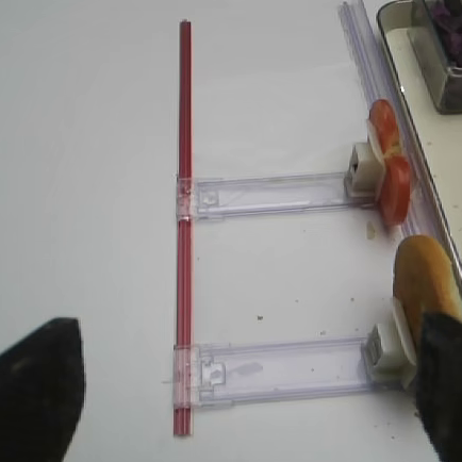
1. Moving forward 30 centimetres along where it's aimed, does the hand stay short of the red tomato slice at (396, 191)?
no
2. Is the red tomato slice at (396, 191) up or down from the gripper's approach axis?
down
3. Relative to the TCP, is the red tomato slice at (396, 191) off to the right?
yes
